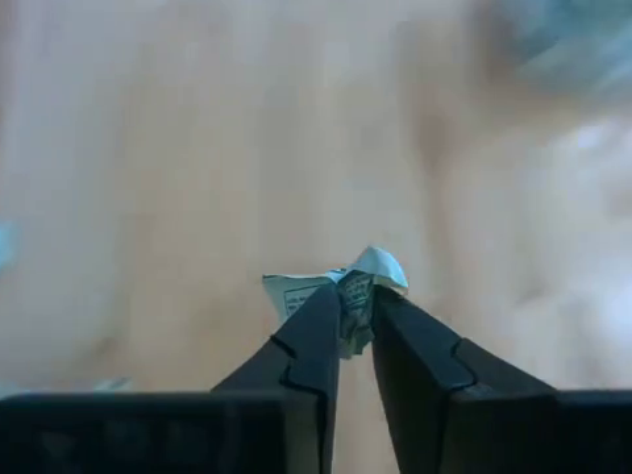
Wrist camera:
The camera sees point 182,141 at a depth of 7.1 in.
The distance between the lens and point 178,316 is 6.4 in.
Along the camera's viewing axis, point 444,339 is 3.0 in out.
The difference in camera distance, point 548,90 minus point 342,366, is 2.7 in.
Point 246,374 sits 2.5 in from the camera.
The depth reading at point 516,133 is 8.9 in.
